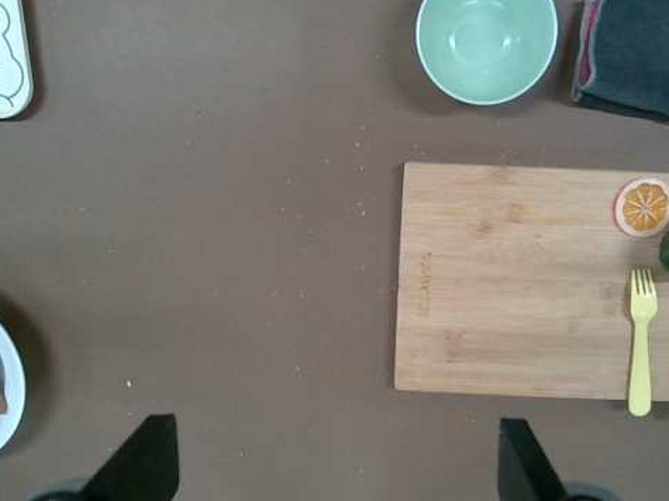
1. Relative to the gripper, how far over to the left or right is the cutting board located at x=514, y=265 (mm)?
148 millimetres to the right
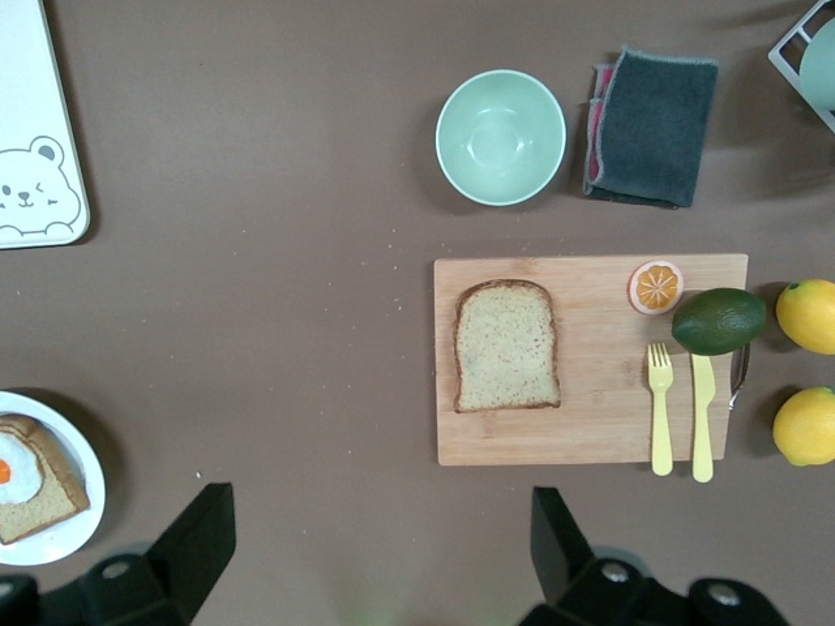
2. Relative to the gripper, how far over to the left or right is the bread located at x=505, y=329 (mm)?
105 millimetres to the right
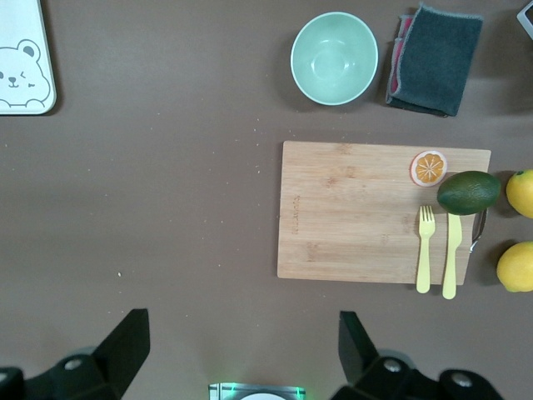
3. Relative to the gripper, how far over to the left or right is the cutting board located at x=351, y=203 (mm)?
150 millimetres to the right
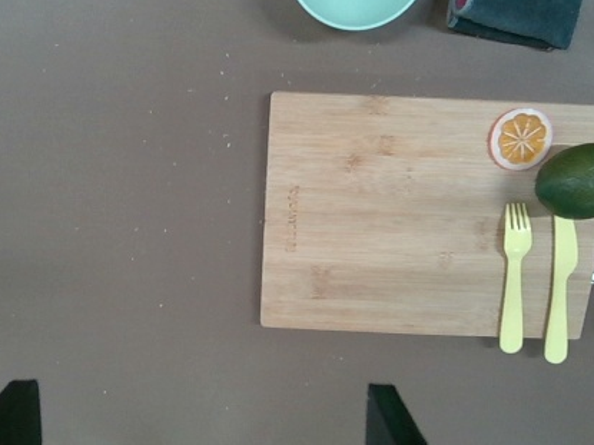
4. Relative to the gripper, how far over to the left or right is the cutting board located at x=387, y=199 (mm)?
150 millimetres to the right
